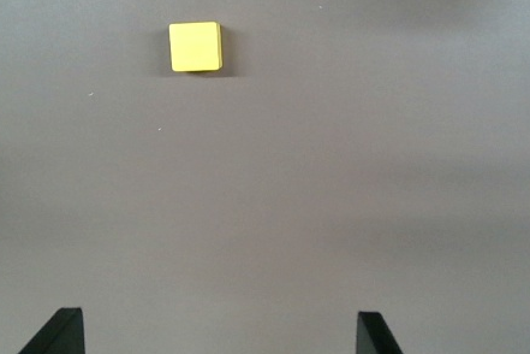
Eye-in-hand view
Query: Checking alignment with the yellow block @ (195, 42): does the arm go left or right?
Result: I'm going with left.
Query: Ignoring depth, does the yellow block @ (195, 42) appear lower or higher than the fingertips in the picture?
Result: In the picture, the yellow block @ (195, 42) appears higher than the fingertips.
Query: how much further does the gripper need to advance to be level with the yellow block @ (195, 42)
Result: Approximately 34.2 centimetres.
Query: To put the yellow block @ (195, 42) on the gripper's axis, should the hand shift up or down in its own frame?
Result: It's up in the gripper's frame.
